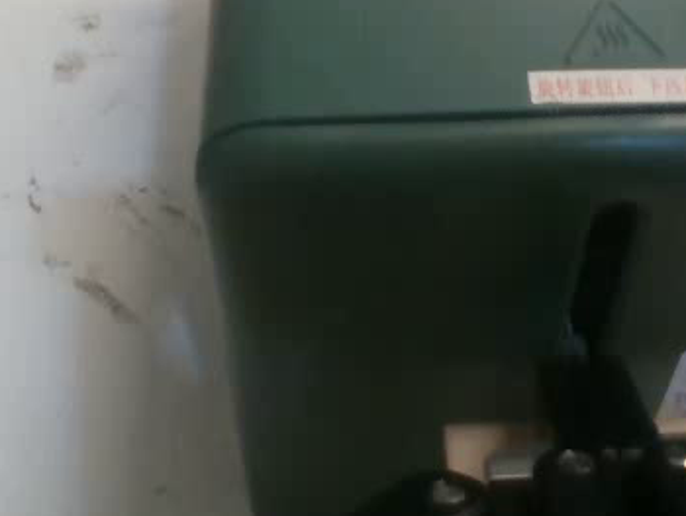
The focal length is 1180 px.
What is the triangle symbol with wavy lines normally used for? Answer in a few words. Warning of a hot surface
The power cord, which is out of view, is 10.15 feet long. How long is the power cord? The power cord is 10.15 feet long.
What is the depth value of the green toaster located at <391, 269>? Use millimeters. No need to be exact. 184 mm
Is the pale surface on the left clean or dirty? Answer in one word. Dirty
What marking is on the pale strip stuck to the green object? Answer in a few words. Red Chinese characters
